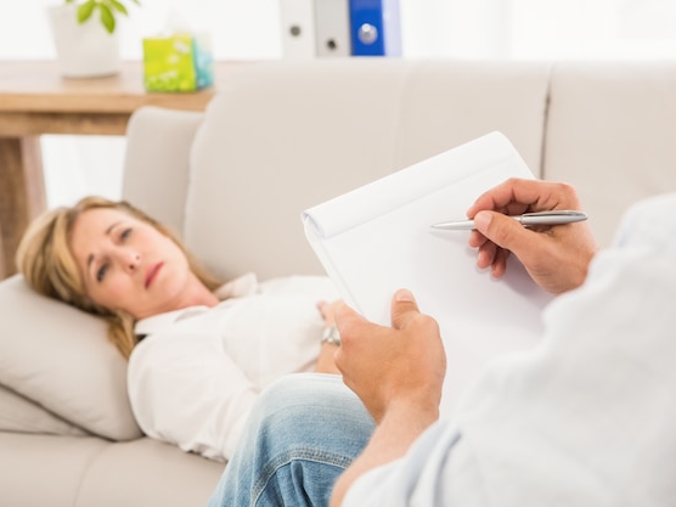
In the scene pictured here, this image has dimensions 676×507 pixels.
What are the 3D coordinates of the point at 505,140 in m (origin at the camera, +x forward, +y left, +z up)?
(1.20, -0.19, 0.13)

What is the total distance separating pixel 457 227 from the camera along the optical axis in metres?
1.13

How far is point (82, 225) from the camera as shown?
1.94m

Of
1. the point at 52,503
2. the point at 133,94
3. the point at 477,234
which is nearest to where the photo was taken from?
the point at 477,234

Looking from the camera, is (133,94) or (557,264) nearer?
(557,264)

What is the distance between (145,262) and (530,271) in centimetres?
93

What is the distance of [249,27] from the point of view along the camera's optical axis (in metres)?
3.10

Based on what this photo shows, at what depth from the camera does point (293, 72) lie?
202 cm

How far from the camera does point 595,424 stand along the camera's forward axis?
0.57m

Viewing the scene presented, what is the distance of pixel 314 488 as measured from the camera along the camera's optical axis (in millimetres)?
1095

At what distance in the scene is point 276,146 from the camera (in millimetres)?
1943

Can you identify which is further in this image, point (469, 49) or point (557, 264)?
point (469, 49)

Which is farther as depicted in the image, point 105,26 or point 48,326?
point 105,26

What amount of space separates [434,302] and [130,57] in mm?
2367

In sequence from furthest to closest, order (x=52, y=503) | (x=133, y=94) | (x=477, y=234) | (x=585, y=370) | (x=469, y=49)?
(x=469, y=49)
(x=133, y=94)
(x=52, y=503)
(x=477, y=234)
(x=585, y=370)

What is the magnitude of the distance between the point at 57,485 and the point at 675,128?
1.15 meters

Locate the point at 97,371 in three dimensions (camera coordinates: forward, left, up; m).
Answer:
(1.73, 0.40, -0.20)

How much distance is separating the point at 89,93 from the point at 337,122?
77 cm

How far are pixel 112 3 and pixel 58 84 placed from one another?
0.78 feet

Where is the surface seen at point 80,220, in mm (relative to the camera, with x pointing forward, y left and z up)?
(1949, 480, 61)

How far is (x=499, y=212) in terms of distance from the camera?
1.14m

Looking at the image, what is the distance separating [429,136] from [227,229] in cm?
42

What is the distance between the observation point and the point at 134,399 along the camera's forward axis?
1701mm
